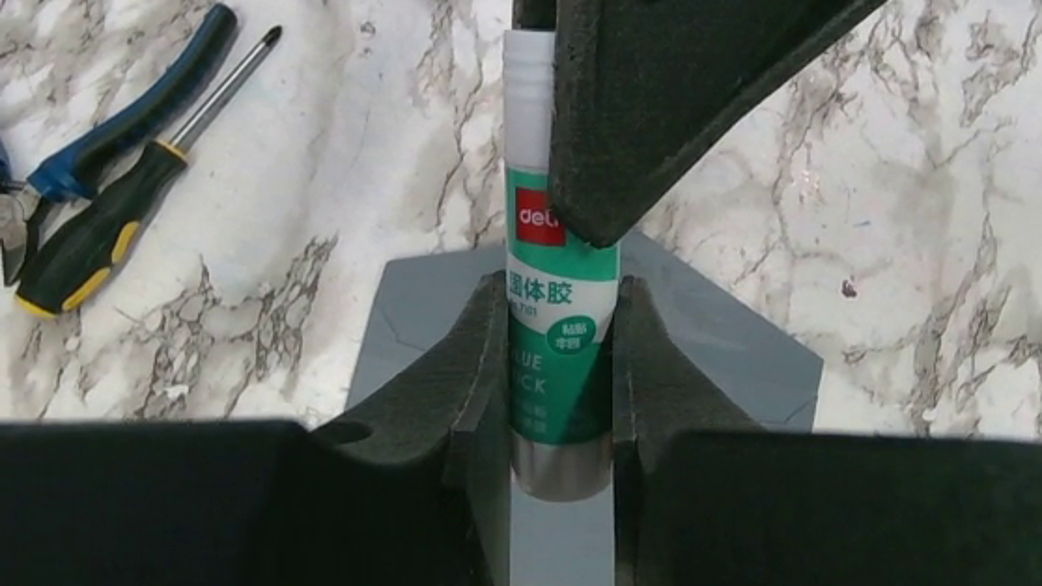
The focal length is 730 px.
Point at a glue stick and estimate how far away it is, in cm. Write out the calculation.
Pixel: (563, 282)
Edge pixels: (506, 266), (618, 264)
Size in pixels = √((618 − 506)² + (266 − 264)²) = 112 px
Real size ≈ 1.9 cm
Depth = focal length × real size / size in pixels = 730 × 1.9 / 112 = 12.4 cm
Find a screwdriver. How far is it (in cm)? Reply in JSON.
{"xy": [81, 254], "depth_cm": 29.6}
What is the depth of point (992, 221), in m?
0.407
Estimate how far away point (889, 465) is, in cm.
3.4
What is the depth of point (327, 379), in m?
0.326
